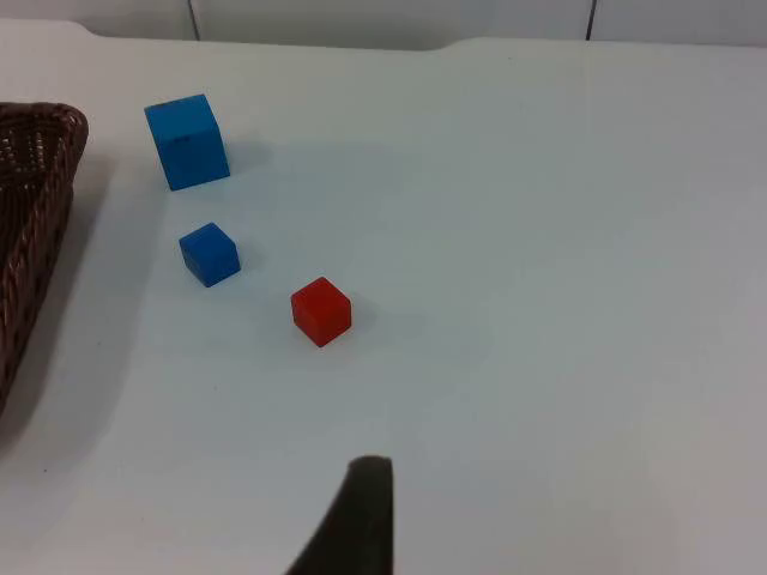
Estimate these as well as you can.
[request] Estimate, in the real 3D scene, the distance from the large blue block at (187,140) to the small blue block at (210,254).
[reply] 113 millimetres.
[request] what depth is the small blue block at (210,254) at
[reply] 511 millimetres.
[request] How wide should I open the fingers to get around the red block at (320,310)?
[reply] 43 millimetres.
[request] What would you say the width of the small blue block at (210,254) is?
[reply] 40 millimetres.
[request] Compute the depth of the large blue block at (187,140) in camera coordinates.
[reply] 569 millimetres.
